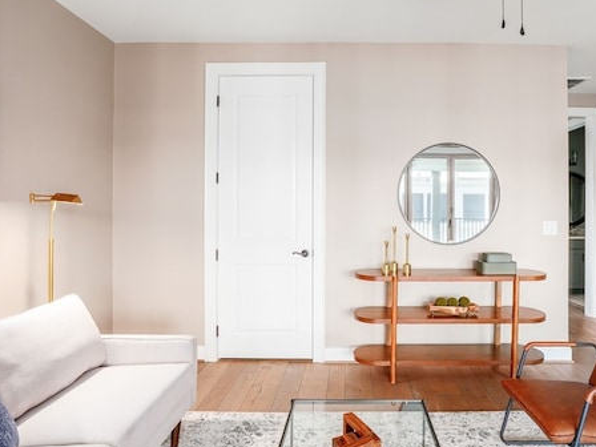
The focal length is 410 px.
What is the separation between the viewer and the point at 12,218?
2.56 m

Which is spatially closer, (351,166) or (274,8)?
(274,8)

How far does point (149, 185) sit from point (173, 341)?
163 centimetres

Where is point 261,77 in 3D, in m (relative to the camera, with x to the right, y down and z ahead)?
(-0.29, -1.20, 3.37)

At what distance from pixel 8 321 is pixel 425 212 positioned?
2692mm

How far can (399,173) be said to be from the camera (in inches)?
129

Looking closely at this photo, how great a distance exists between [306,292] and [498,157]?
194 cm

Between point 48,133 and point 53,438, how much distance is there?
1.92m

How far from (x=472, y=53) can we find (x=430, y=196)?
124 cm

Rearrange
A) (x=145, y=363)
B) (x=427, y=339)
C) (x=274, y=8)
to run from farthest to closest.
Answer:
(x=427, y=339)
(x=274, y=8)
(x=145, y=363)

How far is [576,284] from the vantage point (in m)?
5.73

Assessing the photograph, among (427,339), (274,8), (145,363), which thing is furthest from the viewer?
(427,339)

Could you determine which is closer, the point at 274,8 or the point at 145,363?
the point at 145,363

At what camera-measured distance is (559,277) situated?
3.18 meters

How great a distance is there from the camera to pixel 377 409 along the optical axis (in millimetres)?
1876

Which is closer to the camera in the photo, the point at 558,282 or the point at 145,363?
the point at 145,363

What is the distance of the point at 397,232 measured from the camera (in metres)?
3.29

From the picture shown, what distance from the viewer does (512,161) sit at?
3.19 meters

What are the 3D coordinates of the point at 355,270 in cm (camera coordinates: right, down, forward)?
(49, 39, 334)

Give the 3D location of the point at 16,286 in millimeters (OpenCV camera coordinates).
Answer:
(-1610, 359, 2613)

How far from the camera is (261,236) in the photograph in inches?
135

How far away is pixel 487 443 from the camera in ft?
7.05

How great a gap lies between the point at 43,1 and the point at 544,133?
3721mm
